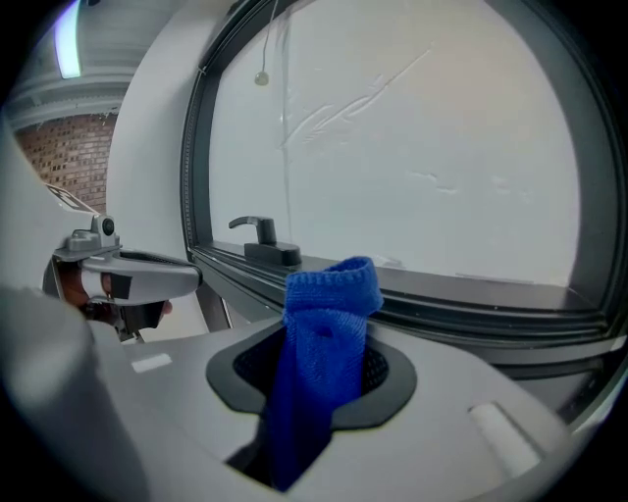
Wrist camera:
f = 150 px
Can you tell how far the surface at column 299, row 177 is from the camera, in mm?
206mm
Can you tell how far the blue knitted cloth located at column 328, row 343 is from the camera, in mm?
71mm
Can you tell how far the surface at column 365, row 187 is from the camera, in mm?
155mm
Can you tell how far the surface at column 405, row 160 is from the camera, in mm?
124mm
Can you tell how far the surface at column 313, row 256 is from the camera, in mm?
217mm
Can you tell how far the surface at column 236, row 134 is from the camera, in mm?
292mm
